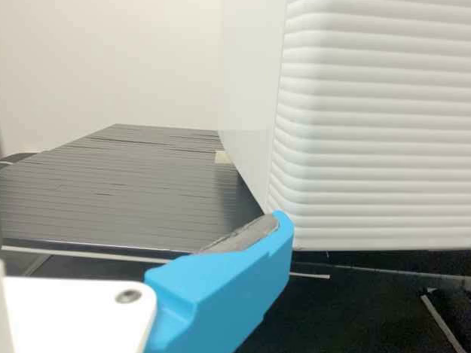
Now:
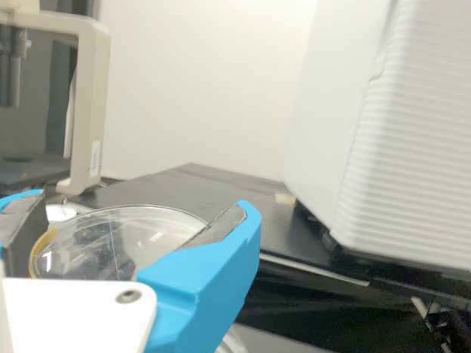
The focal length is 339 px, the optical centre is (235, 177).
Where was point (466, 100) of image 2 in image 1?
out of view
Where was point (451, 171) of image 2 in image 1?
[438, 105]
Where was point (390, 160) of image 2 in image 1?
[342, 102]
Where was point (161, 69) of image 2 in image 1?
[57, 13]
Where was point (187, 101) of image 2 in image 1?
[98, 50]
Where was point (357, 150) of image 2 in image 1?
[289, 91]
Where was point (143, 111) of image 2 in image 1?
[46, 70]
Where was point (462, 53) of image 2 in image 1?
out of view
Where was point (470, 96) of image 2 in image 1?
out of view
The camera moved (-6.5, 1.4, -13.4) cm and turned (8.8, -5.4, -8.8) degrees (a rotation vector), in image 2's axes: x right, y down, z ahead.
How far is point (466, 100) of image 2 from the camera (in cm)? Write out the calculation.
Match in image 1: out of view, so can't triangulate
Depth by eye ≈ 30.9 cm
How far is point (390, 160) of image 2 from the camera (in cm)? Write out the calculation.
Match in image 1: (342, 102)
Lens distortion: small
Without the rotation = (342, 102) rotated by (-8.8, 5.4, 8.8) degrees = (382, 173)
Shift in y = 173 − 160 = 13 px
Pixels from centre = 173 − 177 = -4 px
Depth = (focal length × move down − pixels from centre × move ahead) ÷ shift = (339 × 1.4 − (-4) × (-13.4)) ÷ 13 = (474.6 − 53.6) ÷ 13 = 421 ÷ 13 = 32.4 cm
